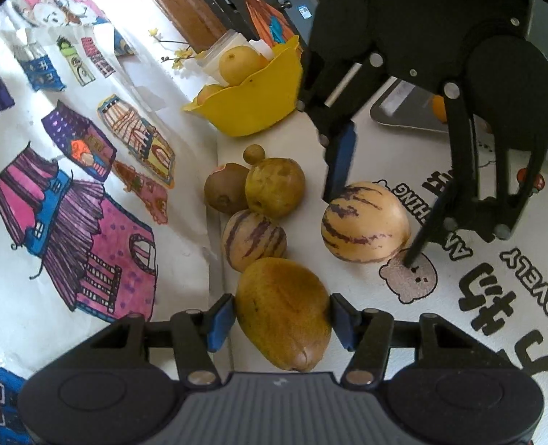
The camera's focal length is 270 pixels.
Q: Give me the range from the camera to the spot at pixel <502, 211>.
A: I'd say 3.2 inches.
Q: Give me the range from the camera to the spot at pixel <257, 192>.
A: I'd say 8.5 inches.
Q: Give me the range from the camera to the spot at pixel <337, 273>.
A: I'd say 6.9 inches.
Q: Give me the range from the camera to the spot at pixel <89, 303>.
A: I'd say 3.8 inches.
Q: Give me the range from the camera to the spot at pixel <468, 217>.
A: I'd say 3.9 inches.
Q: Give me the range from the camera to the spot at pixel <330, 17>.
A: I'd say 4.3 inches.
